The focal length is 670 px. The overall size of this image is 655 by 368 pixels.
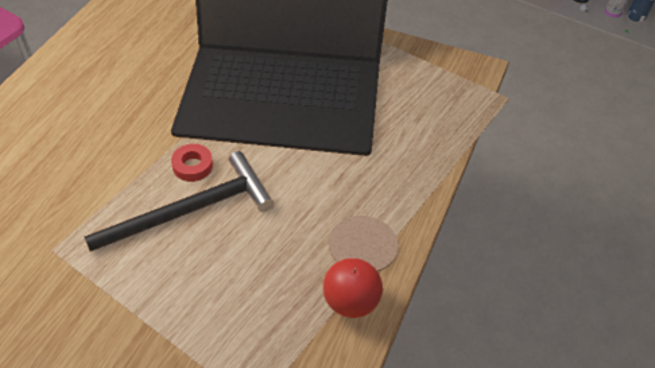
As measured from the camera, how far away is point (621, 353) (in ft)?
5.716

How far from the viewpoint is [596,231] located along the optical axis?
6.521 ft

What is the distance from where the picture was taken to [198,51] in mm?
1225

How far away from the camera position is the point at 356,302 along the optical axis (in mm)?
853

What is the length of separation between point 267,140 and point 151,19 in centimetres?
41.4

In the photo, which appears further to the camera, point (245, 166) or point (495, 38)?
point (495, 38)

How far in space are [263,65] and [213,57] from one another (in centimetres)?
9.4

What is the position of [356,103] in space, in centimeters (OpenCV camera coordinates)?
(4.8, -13.6, 115.2)

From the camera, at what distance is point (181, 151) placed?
1.056 metres

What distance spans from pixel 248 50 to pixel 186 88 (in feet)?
0.471

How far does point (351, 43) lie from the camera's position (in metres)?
1.203

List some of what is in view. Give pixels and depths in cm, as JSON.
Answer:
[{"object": "hammer", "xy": [189, 205], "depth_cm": 98.4}, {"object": "coaster", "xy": [364, 241], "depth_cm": 97.8}, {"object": "laptop", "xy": [286, 43], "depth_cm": 121.3}]

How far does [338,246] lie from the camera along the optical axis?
971mm

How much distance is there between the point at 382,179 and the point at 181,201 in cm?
31.3

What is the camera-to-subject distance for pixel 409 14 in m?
2.615

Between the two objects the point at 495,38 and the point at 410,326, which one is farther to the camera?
the point at 495,38

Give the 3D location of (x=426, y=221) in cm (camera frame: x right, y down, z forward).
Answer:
(14.6, 5.7, 101.3)

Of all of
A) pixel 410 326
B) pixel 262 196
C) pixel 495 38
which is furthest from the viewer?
pixel 495 38
